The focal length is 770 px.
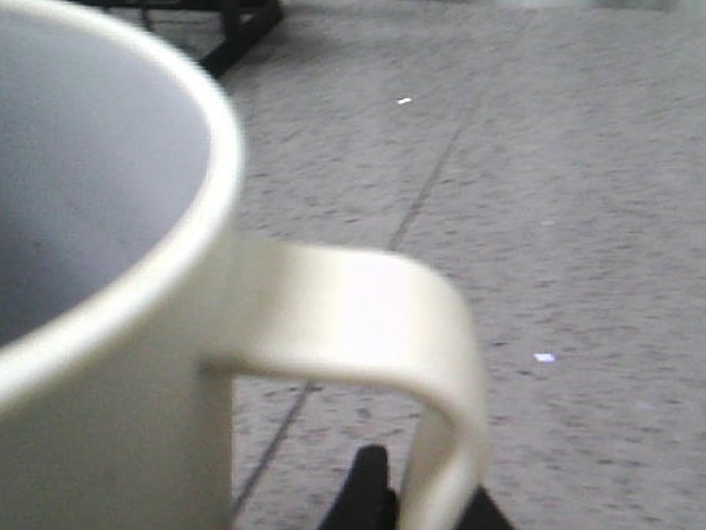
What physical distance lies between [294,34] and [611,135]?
0.234 metres

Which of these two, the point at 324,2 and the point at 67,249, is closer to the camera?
the point at 67,249

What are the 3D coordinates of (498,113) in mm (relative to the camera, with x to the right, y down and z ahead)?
(67, -70, 356)

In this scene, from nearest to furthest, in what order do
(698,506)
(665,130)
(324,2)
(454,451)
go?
(454,451) → (698,506) → (665,130) → (324,2)

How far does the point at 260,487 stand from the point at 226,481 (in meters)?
0.106

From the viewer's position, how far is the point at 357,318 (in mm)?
75

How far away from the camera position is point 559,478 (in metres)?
0.183

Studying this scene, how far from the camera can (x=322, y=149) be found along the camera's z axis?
0.354 metres

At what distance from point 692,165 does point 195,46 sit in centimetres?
30.9

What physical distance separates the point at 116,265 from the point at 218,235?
42 millimetres

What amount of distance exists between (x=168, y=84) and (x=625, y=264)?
0.200 m

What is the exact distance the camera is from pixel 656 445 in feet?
0.618

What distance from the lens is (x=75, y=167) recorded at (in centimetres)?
9.7

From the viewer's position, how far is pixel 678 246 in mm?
254

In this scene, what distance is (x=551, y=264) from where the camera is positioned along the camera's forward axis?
25.4 centimetres

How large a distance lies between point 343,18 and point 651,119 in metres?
0.237

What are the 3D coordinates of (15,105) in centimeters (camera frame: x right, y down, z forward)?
(-3.9, -1.8, 9.4)

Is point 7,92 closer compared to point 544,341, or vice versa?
point 7,92

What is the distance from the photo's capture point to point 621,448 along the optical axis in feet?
0.618

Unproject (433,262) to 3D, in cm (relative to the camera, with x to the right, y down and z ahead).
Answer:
(2.8, -0.1, 26.3)

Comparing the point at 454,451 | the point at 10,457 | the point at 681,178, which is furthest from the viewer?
the point at 681,178

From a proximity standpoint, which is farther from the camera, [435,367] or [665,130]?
[665,130]

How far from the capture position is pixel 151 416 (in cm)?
6.3
